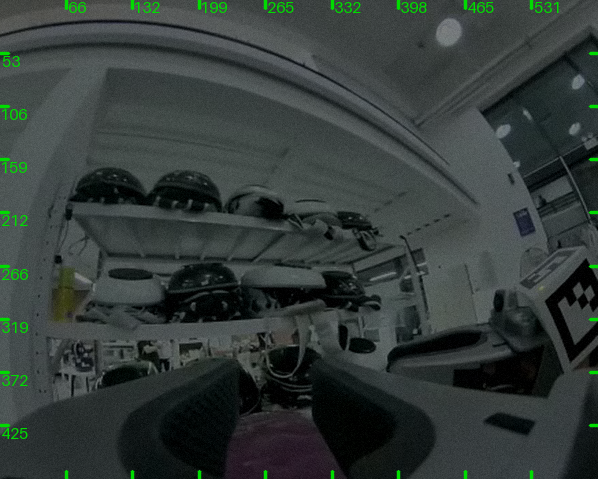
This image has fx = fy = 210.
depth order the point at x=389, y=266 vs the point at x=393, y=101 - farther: point at x=389, y=266
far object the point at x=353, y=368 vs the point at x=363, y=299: point at x=363, y=299
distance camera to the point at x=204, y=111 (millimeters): 1079
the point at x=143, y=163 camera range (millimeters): 1567
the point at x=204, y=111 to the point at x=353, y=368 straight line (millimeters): 1427
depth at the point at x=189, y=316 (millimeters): 605
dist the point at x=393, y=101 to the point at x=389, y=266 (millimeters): 3974
